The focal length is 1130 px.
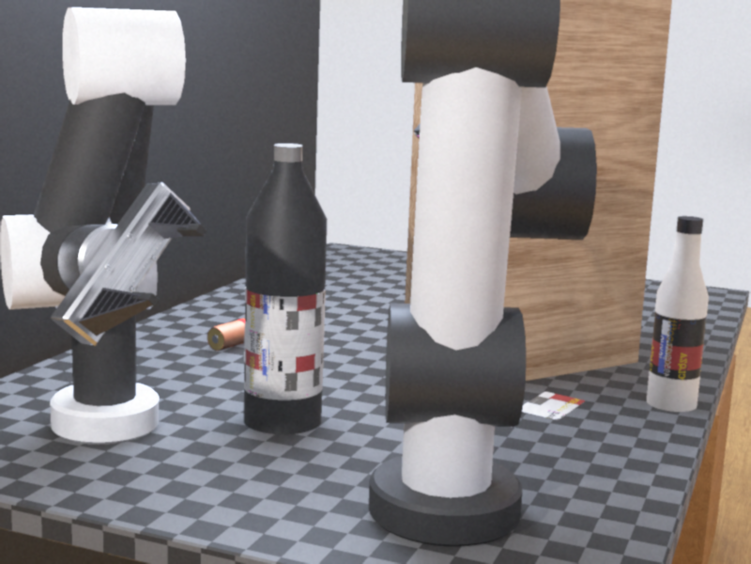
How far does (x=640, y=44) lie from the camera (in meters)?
1.434

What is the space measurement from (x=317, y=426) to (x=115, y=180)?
372mm

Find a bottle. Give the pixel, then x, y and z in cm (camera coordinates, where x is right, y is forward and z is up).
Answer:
(680, 324), at (36.1, 133.6, -5.1)

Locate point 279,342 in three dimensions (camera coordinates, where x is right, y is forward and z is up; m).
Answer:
(-0.103, 1.211, -0.065)

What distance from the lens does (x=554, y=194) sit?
1.038 meters

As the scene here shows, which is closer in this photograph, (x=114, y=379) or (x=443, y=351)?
(x=443, y=351)

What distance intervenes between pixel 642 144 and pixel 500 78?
2.066ft

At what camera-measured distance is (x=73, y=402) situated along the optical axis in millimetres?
1206

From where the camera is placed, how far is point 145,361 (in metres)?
1.473

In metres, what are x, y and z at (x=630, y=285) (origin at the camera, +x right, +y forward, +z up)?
(0.342, 1.516, -0.004)

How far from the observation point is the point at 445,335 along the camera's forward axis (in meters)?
0.967

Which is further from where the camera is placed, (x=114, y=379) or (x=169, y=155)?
(x=169, y=155)

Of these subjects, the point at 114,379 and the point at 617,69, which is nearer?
the point at 114,379

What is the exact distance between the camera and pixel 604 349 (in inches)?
59.68

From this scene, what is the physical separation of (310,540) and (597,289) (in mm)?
645

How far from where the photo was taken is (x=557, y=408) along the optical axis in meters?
1.352

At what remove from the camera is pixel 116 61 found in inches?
39.67

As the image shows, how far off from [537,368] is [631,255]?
202 mm
